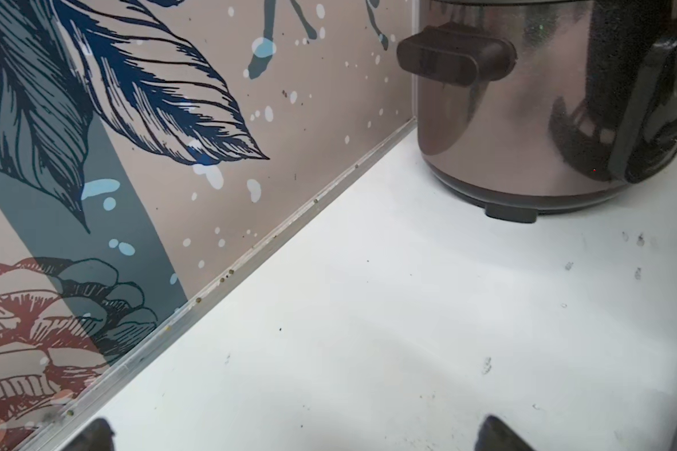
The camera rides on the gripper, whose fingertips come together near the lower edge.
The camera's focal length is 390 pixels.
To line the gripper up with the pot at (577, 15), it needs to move 0.165m right.
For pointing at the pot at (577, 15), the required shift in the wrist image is up.
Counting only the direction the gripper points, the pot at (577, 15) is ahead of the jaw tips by 0.183m.
